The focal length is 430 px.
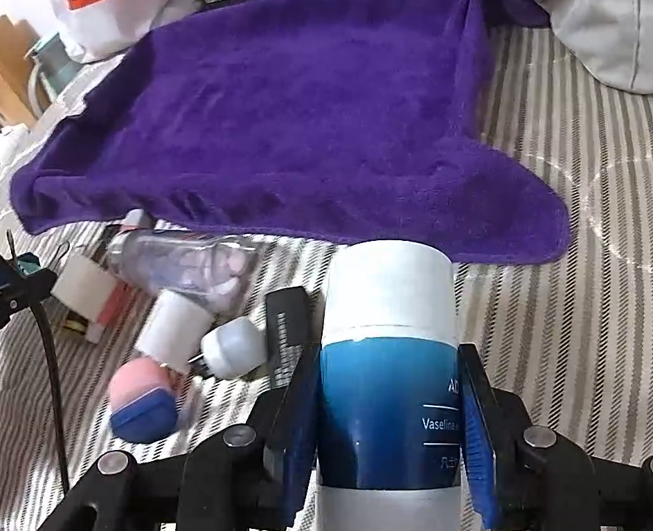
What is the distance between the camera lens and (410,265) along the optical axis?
0.104m

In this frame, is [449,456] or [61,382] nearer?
[449,456]

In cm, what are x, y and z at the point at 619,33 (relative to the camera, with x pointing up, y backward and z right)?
(12.7, -16.5, 15.4)

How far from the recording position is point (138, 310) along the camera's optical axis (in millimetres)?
227

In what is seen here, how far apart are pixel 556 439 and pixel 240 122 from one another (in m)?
0.266

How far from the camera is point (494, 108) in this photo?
22.2cm

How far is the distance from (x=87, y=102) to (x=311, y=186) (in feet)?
0.913

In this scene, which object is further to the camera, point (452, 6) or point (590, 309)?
point (452, 6)

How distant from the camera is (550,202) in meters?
0.163

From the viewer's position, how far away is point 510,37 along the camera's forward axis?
0.254 meters

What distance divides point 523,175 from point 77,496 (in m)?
0.180

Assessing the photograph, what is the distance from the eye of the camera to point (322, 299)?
193mm

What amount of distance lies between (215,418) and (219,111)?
8.46 inches

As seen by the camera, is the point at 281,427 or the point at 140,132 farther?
the point at 140,132

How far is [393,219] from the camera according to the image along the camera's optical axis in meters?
0.173

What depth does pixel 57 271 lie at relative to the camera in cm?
27.1

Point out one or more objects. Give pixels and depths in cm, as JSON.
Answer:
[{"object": "blue-and-white Vaseline bottle", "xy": [388, 384], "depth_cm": 9.2}, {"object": "purple towel", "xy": [284, 122], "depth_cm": 26.2}]

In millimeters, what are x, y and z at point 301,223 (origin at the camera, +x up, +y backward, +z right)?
(20, -202, -12)
